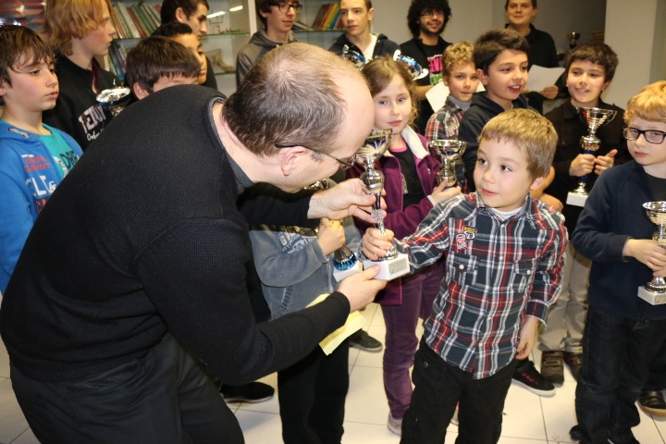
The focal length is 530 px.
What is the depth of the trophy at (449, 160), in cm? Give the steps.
Endpoints: (448, 139), (448, 187)
Physical size ≈ 18.0 cm
Size in pixels = 187 - 139 = 48 px
Distance from the camera = focal length · physical size / size in pixels = 530 · 18.0 / 48 = 198.8 cm
